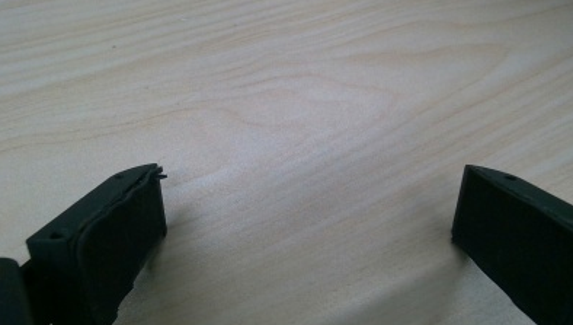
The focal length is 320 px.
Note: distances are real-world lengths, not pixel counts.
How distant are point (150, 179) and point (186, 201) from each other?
0.078 feet

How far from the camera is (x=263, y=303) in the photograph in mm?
89

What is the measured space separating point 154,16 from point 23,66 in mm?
57

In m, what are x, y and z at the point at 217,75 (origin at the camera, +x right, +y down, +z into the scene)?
(-0.028, -0.035, 0.125)

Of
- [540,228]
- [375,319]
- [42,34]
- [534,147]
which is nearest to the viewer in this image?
[540,228]

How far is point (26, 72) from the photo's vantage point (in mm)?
125

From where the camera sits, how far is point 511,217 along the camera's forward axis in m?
0.07

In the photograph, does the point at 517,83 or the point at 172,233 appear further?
the point at 517,83

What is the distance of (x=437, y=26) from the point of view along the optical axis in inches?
5.51

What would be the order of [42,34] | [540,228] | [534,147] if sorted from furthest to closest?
[42,34] > [534,147] > [540,228]

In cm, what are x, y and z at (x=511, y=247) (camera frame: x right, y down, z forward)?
(5.0, 1.9, 7.0)

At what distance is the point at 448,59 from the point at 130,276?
5.43 inches

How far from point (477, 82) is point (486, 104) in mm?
11

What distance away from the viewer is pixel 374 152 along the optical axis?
111mm

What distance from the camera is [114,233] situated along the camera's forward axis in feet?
0.21

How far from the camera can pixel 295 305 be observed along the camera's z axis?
89 millimetres

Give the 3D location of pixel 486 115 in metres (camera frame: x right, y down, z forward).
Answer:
(0.075, -0.018, 0.119)

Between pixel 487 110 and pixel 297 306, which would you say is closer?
pixel 297 306

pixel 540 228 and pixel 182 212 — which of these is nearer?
pixel 540 228

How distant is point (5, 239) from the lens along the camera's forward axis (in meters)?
0.10

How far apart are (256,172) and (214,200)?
1.7 centimetres

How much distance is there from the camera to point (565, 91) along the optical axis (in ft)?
0.41

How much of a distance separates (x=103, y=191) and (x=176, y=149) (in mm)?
42
